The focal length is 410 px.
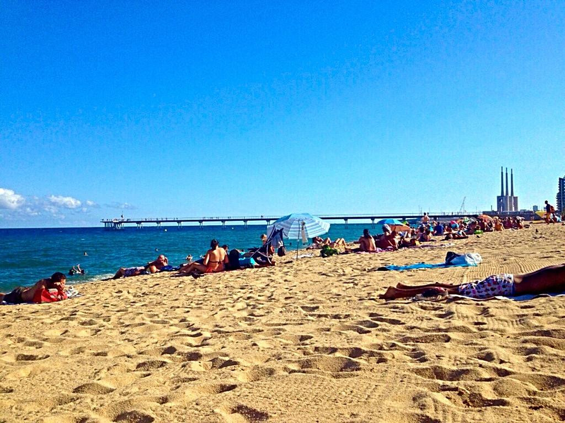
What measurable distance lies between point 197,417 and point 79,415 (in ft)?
2.48

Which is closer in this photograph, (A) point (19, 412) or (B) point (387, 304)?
(A) point (19, 412)

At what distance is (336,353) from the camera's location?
3.02 m

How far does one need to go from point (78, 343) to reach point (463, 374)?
139 inches

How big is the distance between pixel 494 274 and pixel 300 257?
27.6ft

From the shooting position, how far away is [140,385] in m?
2.77

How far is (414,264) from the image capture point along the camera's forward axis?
928cm

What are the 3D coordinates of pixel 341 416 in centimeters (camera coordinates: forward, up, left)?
(208, -103, -30)

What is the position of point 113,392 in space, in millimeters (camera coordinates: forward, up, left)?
(2695, -1185, 1102)

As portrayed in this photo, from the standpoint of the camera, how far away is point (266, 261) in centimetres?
1177

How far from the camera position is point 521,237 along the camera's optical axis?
14.5 m

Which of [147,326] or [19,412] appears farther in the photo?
[147,326]

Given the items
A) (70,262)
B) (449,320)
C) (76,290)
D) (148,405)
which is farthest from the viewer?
(70,262)

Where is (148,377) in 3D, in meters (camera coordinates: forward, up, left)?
(2.92, -1.18, 0.95)

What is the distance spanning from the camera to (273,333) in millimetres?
3816

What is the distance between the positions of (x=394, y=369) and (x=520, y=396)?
74 cm

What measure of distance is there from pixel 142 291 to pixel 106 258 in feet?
51.1

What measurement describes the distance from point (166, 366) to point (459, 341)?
7.24 feet

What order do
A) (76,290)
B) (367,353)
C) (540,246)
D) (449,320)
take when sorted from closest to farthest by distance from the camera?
(367,353), (449,320), (76,290), (540,246)

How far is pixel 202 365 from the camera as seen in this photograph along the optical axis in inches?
121

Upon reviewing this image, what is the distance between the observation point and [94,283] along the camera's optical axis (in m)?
11.3

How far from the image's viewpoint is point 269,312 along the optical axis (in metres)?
4.92

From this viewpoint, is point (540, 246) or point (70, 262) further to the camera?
point (70, 262)
